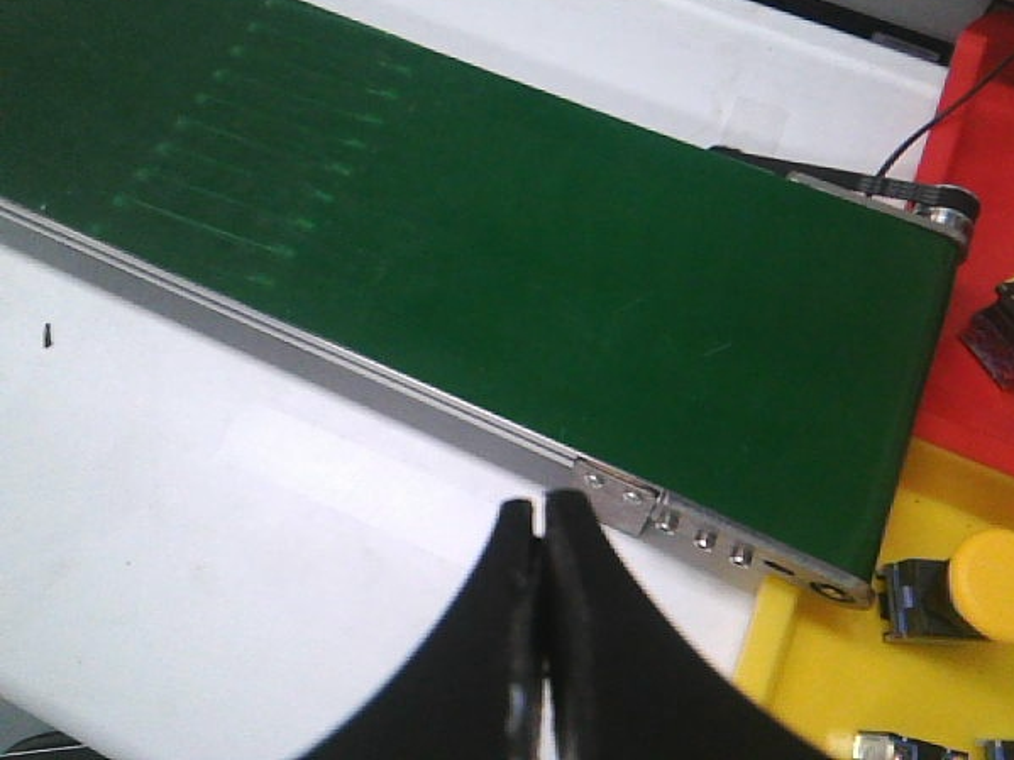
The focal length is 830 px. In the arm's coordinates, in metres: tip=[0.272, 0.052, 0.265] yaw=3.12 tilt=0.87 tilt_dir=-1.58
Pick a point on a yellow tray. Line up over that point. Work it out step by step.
Yellow tray: at (818, 666)
Going straight down, the gripper lands at: (566, 697)
Gap right in the picture ≈ 0.102 m
Gap up in the picture ≈ 0.015 m
Picture right, in the arm's axes = (cos(yaw), sin(yaw)) = (cos(3.12), sin(3.12)) = (-1.000, 0.022)
Picture up, in the arm's axes = (-sin(yaw), cos(yaw)) = (-0.022, -1.000)
Move = gap right * picture right + gap up * picture up = 0.102 * (-1.000, 0.022) + 0.015 * (-0.022, -1.000) = (-0.102, -0.013) m
Goal = tip + move = (0.272, 0.052) + (-0.102, -0.013) = (0.170, 0.039) m
Length of the move = sqrt((-0.102)^2 + (-0.013)^2) = 0.103 m
Lined up already (within 0.02 m)? 0.103 >= 0.02, so no
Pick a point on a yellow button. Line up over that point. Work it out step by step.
Yellow button: at (1006, 586)
Going straight down, the gripper lands at: (566, 697)
Gap right in the picture ≈ 0.147 m
Gap up in the picture ≈ 0.028 m
Picture right, in the arm's axes = (cos(yaw), sin(yaw)) = (cos(3.12), sin(3.12)) = (-1.000, 0.022)
Picture up, in the arm's axes = (-sin(yaw), cos(yaw)) = (-0.022, -1.000)
Move = gap right * picture right + gap up * picture up = 0.147 * (-1.000, 0.022) + 0.028 * (-0.022, -1.000) = (-0.148, -0.025) m
Goal = tip + move = (0.272, 0.052) + (-0.148, -0.025) = (0.124, 0.027) m
Length of the move = sqrt((-0.148)^2 + (-0.025)^2) = 0.150 m
Lined up already (within 0.02 m)? 0.150 >= 0.02, so no
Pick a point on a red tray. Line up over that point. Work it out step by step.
Red tray: at (1009, 146)
Going straight down, the gripper lands at: (566, 697)
Gap right in the picture ≈ 0.248 m
Gap up in the picture ≈ 0.268 m
Picture right, in the arm's axes = (cos(yaw), sin(yaw)) = (cos(3.12), sin(3.12)) = (-1.000, 0.022)
Picture up, in the arm's axes = (-sin(yaw), cos(yaw)) = (-0.022, -1.000)
Move = gap right * picture right + gap up * picture up = 0.248 * (-1.000, 0.022) + 0.268 * (-0.022, -1.000) = (-0.254, -0.263) m
Goal = tip + move = (0.272, 0.052) + (-0.254, -0.263) = (0.018, -0.211) m
Length of the move = sqrt((-0.254)^2 + (-0.263)^2) = 0.366 m
Lined up already (within 0.02 m)? 0.366 >= 0.02, so no
